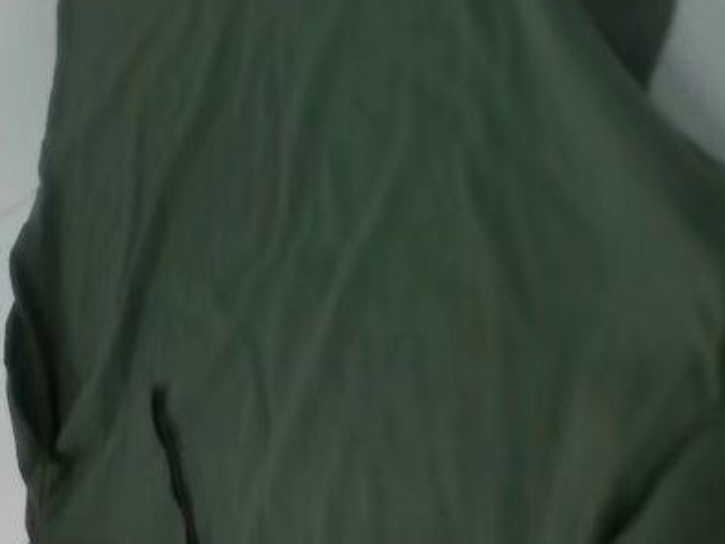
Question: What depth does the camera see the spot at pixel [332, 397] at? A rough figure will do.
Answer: 17 inches

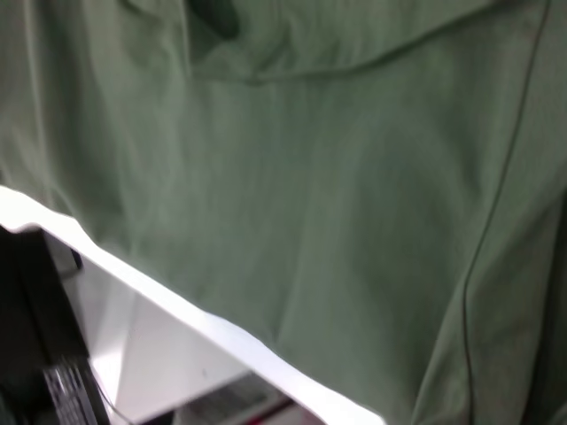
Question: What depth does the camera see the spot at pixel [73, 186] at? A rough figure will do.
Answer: 15 inches

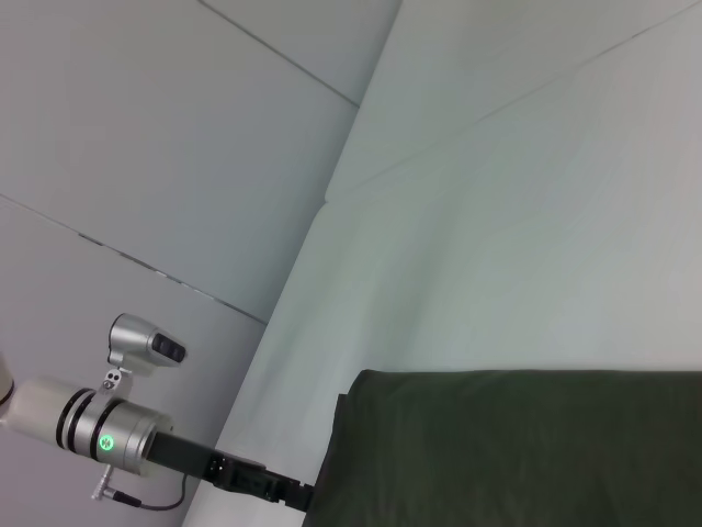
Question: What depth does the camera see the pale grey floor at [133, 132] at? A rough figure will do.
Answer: 40 inches

